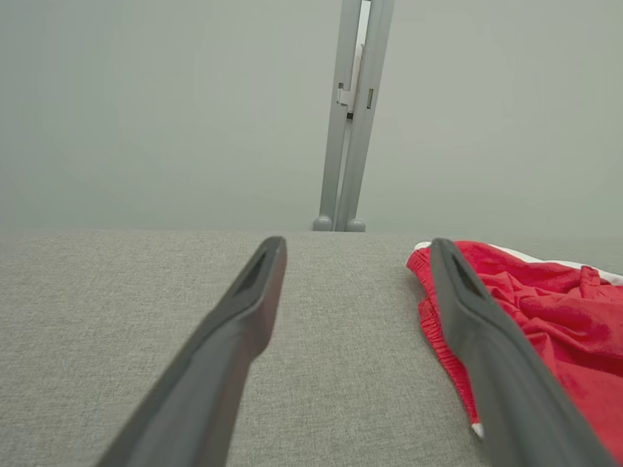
the point at 133,305 vs the point at 422,76, which is further away
point at 422,76
depth of the point at 143,15
Answer in millimetres. Number only.
548
Say the depth of the point at 598,281. Answer in millimetres. Number only.
302
